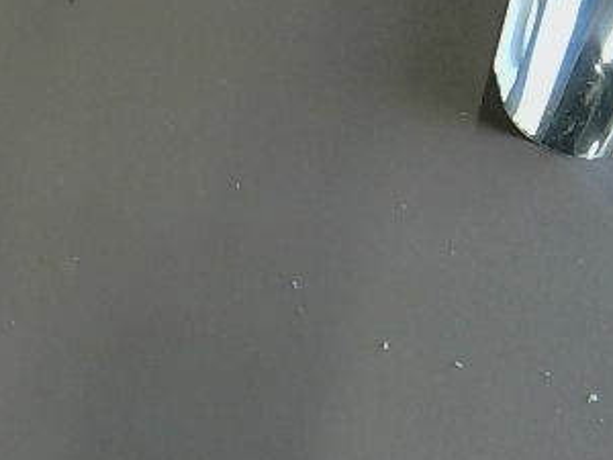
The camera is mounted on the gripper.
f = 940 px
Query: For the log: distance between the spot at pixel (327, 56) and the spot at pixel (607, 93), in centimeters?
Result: 11.1 centimeters or so.
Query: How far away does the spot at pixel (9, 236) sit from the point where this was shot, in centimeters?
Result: Close to 38.3 centimeters.
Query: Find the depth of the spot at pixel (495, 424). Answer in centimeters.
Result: The camera is 36.7 centimeters from the spot at pixel (495, 424).
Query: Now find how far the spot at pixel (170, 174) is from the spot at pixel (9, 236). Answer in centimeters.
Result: Looks like 7.1 centimeters.
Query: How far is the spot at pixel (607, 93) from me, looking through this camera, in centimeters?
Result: Depth: 37.0 centimeters.
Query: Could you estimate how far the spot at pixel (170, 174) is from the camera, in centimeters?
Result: The camera is 38.3 centimeters from the spot at pixel (170, 174).
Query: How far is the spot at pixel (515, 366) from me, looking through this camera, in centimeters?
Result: Estimated at 36.9 centimeters.
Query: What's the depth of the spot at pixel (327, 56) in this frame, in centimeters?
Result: 38.5 centimeters or so.
